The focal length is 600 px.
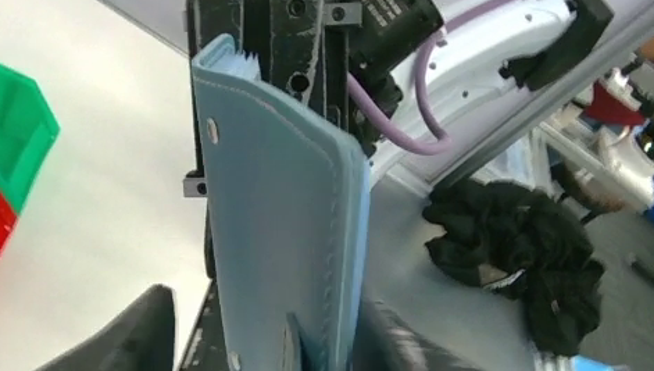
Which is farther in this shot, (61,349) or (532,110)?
(532,110)

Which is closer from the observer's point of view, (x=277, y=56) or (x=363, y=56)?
(x=277, y=56)

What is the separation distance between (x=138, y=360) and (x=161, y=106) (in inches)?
26.97

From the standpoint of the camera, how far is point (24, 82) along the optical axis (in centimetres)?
54.7

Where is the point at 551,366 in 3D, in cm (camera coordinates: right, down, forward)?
(33.1, 26.9, 91.2)

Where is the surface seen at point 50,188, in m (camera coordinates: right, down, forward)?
(-0.282, 0.003, 0.589)

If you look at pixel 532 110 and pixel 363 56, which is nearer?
pixel 363 56

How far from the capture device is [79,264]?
560 millimetres

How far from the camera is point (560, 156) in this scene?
4.712ft

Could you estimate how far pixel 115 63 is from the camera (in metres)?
0.742

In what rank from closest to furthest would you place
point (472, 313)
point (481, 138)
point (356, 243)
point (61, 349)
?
point (356, 243) → point (61, 349) → point (472, 313) → point (481, 138)

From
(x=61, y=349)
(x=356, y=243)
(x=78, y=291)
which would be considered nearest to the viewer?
(x=356, y=243)

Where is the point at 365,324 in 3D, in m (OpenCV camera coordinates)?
(0.007, 0.027, 0.117)

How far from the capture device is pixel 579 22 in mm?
491

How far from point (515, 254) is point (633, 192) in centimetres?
69.7

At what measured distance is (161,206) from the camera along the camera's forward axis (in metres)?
0.660

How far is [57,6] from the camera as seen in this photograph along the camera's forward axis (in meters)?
0.738

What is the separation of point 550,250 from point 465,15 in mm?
576

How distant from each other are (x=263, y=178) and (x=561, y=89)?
81.8 cm

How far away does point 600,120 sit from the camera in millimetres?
1455

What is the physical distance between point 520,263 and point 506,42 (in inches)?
20.83

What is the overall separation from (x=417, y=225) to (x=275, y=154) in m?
0.822

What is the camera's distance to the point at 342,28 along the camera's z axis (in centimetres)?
27.7
